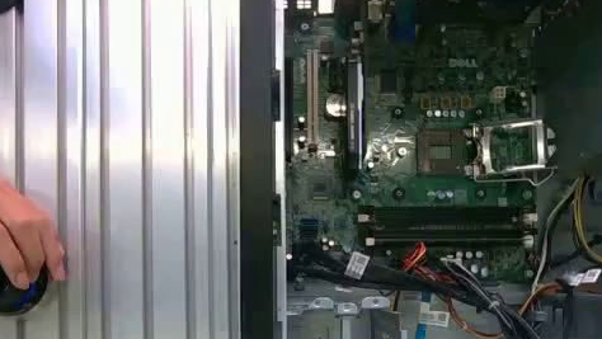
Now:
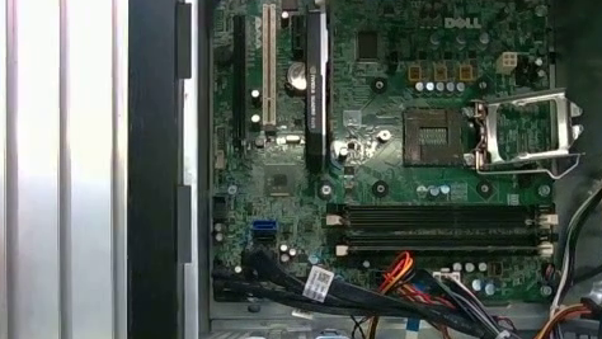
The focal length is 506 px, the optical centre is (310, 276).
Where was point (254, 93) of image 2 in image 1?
[300, 119]
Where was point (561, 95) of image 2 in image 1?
[540, 122]
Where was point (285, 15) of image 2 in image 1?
[324, 58]
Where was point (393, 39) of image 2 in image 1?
[408, 76]
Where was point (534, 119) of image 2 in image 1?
[519, 139]
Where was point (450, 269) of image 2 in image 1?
[453, 256]
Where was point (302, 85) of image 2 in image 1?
[338, 113]
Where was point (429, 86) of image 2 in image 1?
[437, 113]
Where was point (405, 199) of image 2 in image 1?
[418, 202]
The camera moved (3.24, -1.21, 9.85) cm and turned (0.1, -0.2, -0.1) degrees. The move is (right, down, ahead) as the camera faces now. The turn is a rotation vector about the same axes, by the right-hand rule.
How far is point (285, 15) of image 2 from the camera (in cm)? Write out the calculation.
Same point in image 1: (324, 58)
Lens distortion: small
With the camera's turn undone = (324, 58) rotated by (-0.1, 0.2, 0.1) degrees = (326, 59)
Parallax in y = 59 − 15 = 44 px
Pixels from centre = 59 − 276 = -217 px
Depth = (focal length × move down − pixels from centre × move ahead) / parallax = (506 × (-1.21) − (-217) × 9.85) / 44 = (-612.26 − (-2137.45)) / 44 = 1525.19 / 44 = 34.7 cm
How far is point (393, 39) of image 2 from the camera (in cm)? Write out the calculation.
Same point in image 1: (408, 76)
Lens distortion: small
With the camera's turn undone = (408, 76) rotated by (-0.1, 0.2, 0.1) degrees = (410, 77)
Parallax in y = 77 − 39 = 38 px
Pixels from centre = 77 − 276 = -199 px
Depth = (focal length × move down − pixels from centre × move ahead) / parallax = (506 × (-1.21) − (-199) × 9.85) / 38 = (-612.26 − (-1960.15)) / 38 = 1347.89 / 38 = 35.5 cm
